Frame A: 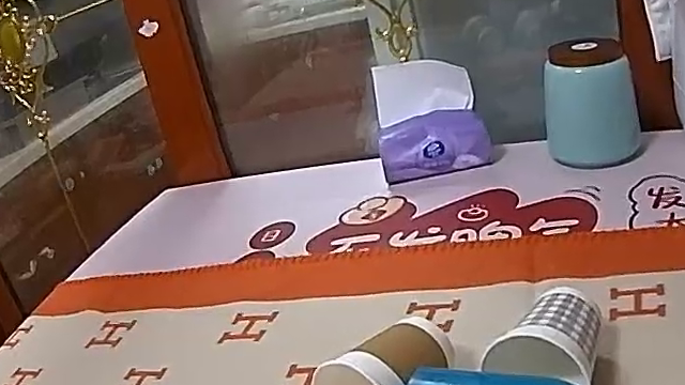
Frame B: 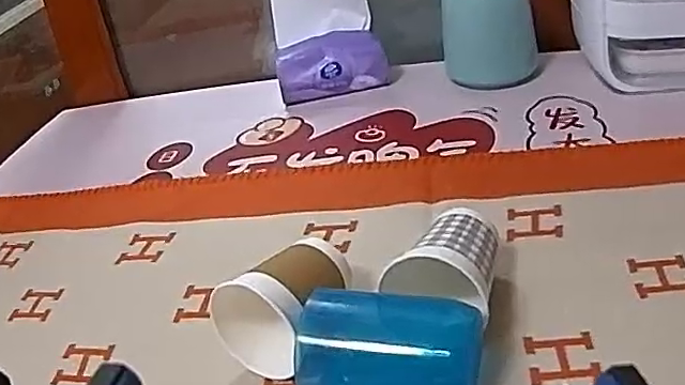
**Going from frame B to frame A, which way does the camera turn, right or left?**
left

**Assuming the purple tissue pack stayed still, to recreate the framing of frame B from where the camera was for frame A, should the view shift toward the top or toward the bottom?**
toward the bottom

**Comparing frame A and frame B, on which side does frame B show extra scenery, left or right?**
right

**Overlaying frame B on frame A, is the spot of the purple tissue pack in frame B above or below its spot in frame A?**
above

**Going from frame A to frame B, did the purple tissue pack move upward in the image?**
yes

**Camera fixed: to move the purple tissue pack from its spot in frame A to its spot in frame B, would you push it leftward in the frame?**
yes

